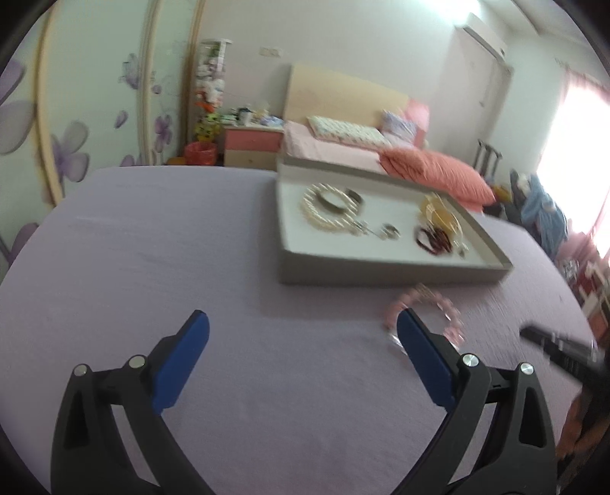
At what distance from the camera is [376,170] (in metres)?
1.392

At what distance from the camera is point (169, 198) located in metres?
0.250

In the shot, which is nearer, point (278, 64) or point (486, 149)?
point (278, 64)

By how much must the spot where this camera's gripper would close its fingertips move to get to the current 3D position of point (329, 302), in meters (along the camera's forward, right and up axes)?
(0.056, 0.021, -0.009)

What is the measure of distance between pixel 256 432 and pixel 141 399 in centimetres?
8.6

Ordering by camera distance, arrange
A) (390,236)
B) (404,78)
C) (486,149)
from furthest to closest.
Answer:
(486,149)
(404,78)
(390,236)

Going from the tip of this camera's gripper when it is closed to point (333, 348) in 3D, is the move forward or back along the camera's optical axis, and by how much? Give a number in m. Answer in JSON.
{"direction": "forward", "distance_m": 0.025}

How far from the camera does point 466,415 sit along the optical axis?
39 mm

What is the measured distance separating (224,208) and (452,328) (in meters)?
0.269

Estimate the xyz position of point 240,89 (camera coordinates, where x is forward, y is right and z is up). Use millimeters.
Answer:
(1641, -553, 1389)

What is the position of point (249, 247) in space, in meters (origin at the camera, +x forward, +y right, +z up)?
(0.216, -0.052, 0.002)

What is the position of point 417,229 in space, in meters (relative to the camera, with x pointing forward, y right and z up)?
(0.305, 0.161, 0.028)

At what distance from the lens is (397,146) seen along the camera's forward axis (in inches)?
71.26

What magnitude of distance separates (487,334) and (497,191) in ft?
8.144

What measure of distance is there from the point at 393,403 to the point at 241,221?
22.0 centimetres

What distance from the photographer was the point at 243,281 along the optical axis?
185mm

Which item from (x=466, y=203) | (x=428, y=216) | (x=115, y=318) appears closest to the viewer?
(x=115, y=318)

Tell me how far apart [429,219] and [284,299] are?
0.838ft

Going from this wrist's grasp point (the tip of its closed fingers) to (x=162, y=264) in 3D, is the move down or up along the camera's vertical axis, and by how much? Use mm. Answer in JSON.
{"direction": "up", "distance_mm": 22}

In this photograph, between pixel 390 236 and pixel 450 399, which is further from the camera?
pixel 390 236

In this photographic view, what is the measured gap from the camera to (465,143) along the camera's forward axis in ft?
7.554

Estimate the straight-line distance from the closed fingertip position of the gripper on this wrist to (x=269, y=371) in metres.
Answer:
0.049

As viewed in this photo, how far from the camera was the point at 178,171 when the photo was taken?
1.005 feet

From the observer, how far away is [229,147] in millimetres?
1687

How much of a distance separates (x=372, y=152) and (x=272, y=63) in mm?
1178

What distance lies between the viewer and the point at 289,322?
16.6cm

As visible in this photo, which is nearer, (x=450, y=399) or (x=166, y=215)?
(x=450, y=399)
